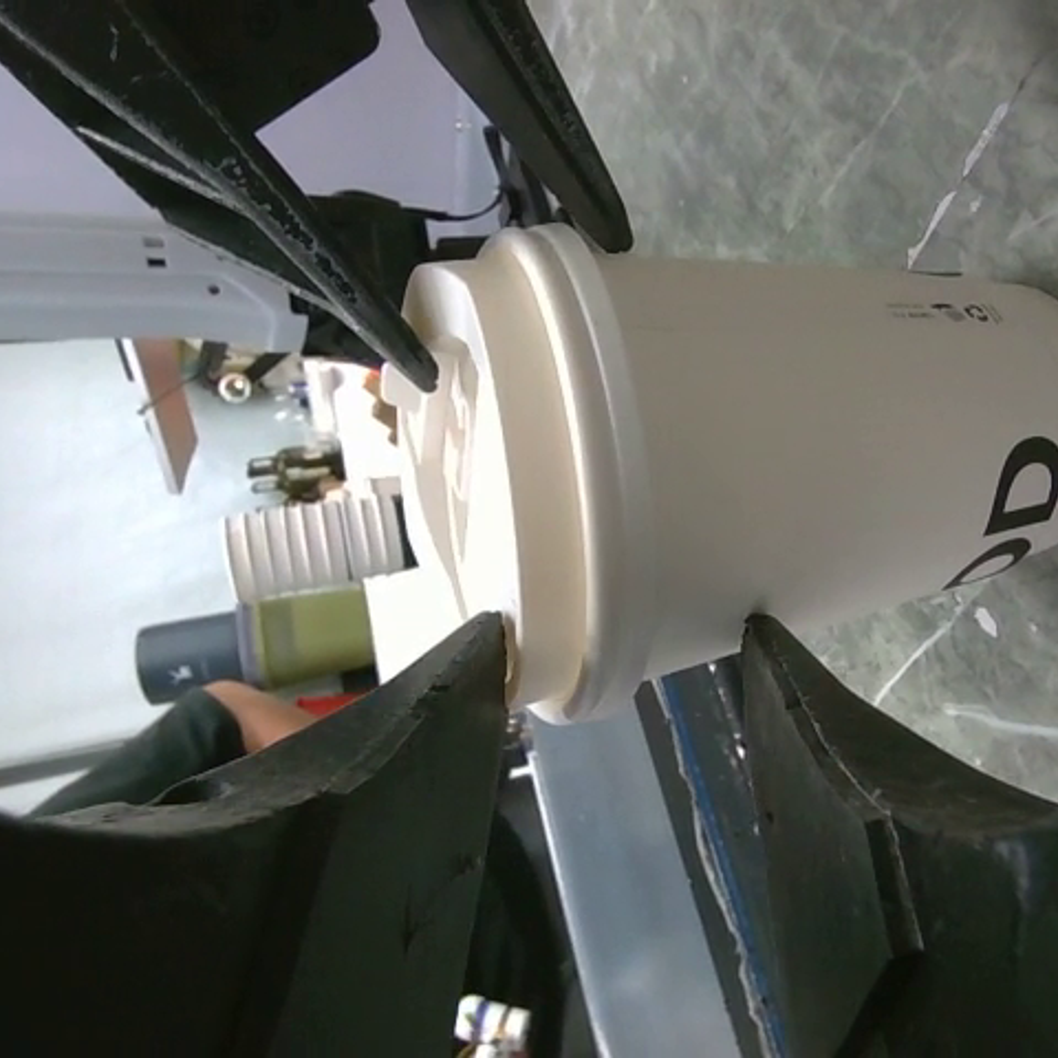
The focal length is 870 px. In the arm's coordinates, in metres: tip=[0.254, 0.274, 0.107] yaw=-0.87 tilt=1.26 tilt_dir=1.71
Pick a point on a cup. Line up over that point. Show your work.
Cup: at (660, 452)
Spot straight below the gripper: (914, 582)
Error right in the image ≈ 0.016 m (as if seen from straight overhead; perspective puts the point's pixel left of the landing spot)
Error up in the image ≈ 0.036 m
Image right, in the arm's axes = (cos(yaw), sin(yaw)) = (cos(-0.87), sin(-0.87)) = (0.645, -0.764)
Image up, in the arm's axes = (-sin(yaw), cos(yaw)) = (0.764, 0.645)
Move = error right × image right + error up × image up = 0.016 × (0.645, -0.764) + 0.036 × (0.764, 0.645) = (0.038, 0.011) m
Goal = tip + move = (0.254, 0.274) + (0.038, 0.011) = (0.292, 0.285) m
Distance to move = √(0.038² + 0.011²) = 0.040 m
Lined up before moving (within 0.02 m)? 0.040 ≥ 0.02, so no
